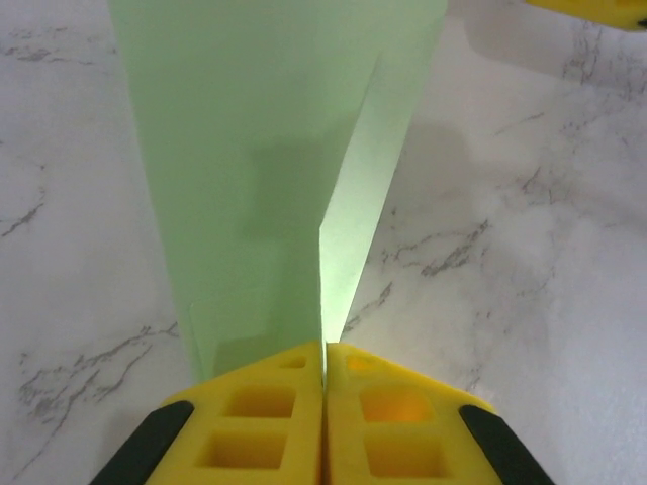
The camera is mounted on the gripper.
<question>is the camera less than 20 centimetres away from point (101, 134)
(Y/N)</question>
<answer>Y</answer>
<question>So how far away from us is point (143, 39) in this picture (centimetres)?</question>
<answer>10.6 centimetres</answer>
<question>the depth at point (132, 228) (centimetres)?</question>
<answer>9.6 centimetres</answer>
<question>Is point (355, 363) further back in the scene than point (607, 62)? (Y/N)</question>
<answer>N</answer>
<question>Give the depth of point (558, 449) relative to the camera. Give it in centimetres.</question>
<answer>10.4 centimetres</answer>
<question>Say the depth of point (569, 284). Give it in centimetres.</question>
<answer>12.2 centimetres</answer>
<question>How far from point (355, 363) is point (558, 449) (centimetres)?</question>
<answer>6.8 centimetres</answer>
